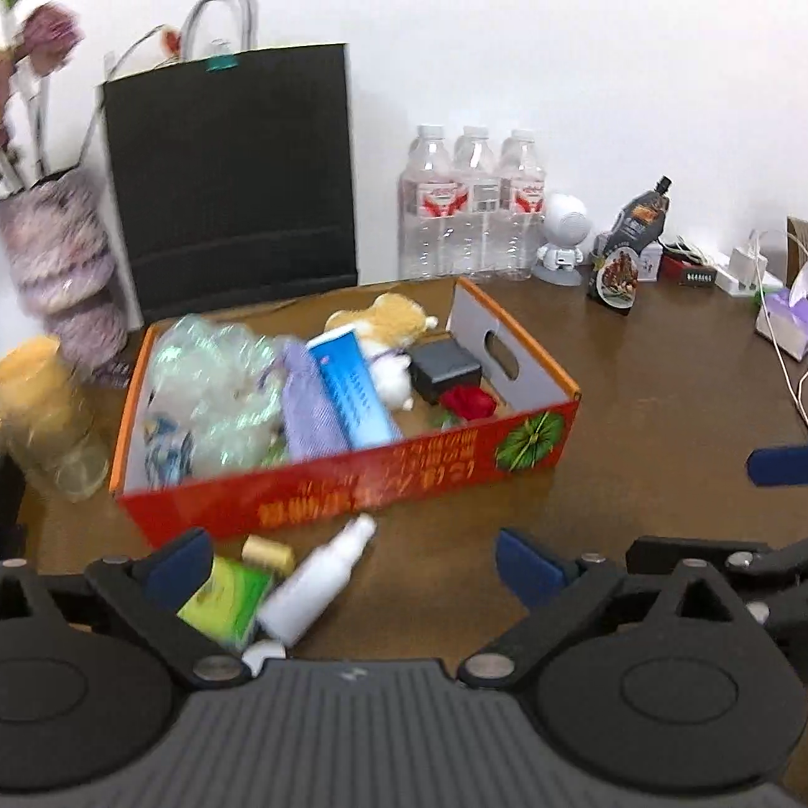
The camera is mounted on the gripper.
Between the white spray bottle and the red box, the greater distance from the camera belongs to the red box.
The true width of the white spray bottle is 1.1 in.
